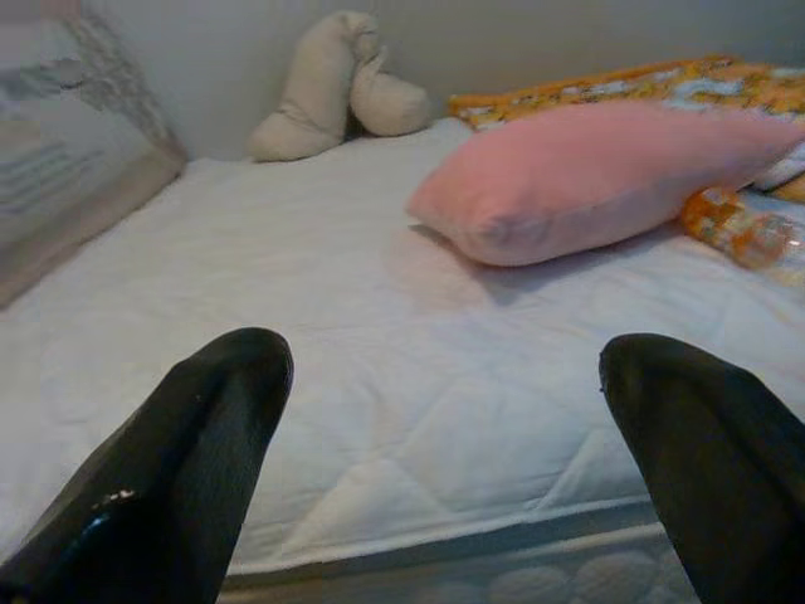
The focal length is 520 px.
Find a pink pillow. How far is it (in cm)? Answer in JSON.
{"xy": [562, 181], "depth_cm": 49.9}
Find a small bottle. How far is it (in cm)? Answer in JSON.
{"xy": [764, 242], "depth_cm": 47.9}
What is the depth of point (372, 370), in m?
0.451
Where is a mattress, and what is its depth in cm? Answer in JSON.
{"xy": [448, 418], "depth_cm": 39.8}
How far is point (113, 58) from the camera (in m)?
1.224
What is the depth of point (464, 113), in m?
1.325
